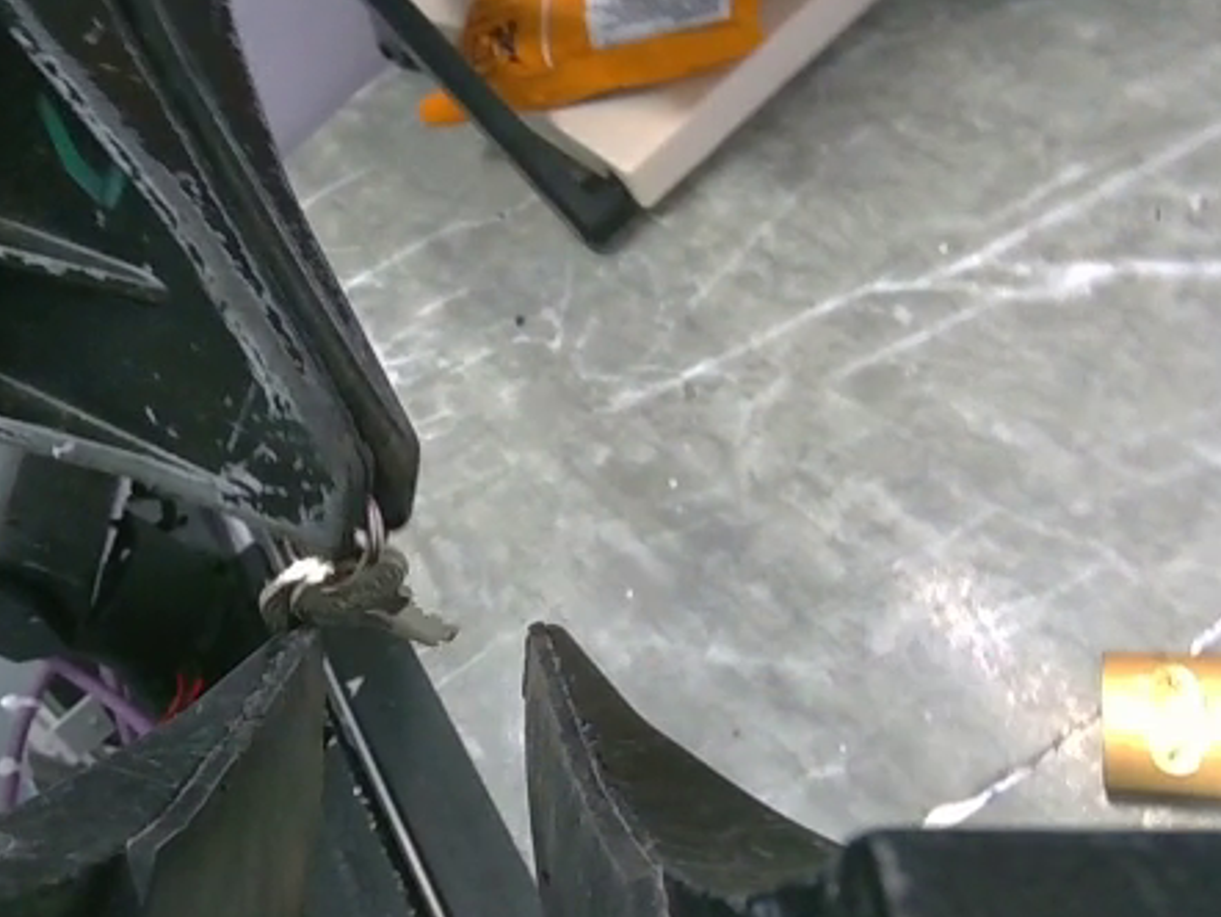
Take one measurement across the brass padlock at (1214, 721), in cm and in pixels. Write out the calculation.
Physical span ≈ 3.7 cm
Opposite edges: (1214, 655), (1214, 799)
Span in the image = 799 - 655 = 144 px
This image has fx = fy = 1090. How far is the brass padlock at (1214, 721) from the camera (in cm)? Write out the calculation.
Depth = focal length × physical span / span in the image = 1090 × 3.7 / 144 = 28.0 cm
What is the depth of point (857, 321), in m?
0.388
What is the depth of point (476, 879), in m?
0.369
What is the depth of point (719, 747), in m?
0.345
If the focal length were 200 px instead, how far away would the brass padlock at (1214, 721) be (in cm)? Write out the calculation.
Depth = focal length × physical span / span in the image = 200 × 3.7 / 144 = 5.1 cm
